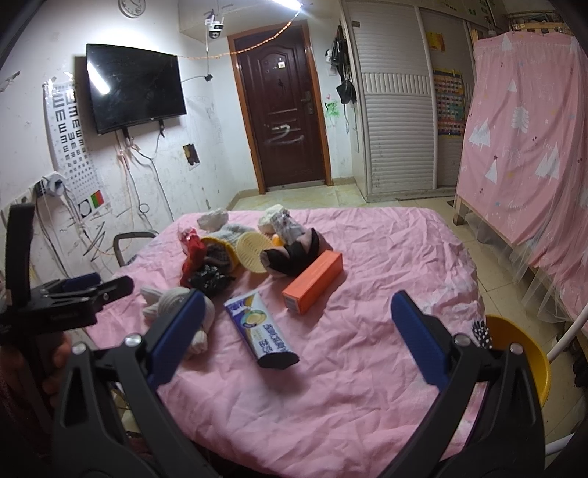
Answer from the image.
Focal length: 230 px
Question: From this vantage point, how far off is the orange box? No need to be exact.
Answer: 22 centimetres

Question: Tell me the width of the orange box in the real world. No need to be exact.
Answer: 3 centimetres

